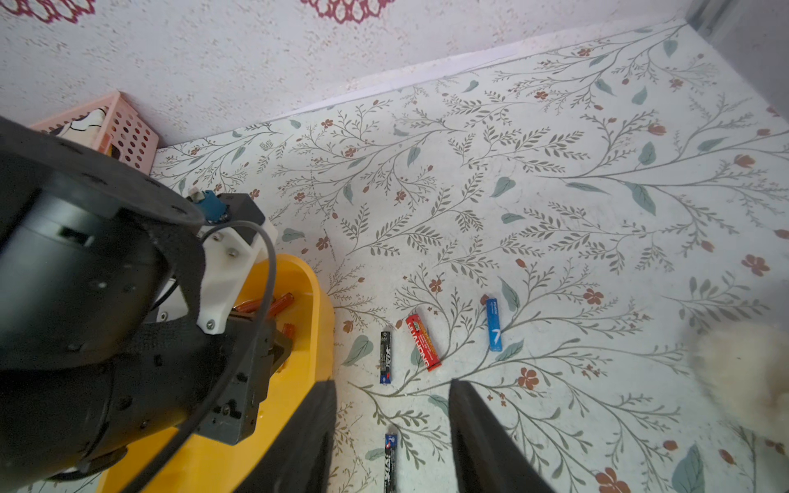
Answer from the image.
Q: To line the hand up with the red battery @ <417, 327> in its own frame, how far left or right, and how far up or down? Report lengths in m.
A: right by 0.023 and down by 0.091
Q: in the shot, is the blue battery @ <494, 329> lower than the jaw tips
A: no
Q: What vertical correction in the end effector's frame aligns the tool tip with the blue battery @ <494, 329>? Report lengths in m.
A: down by 0.084
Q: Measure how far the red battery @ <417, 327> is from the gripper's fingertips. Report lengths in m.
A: 0.161
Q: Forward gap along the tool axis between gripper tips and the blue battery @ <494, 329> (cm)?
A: 12.2
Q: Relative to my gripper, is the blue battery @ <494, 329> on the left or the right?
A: right
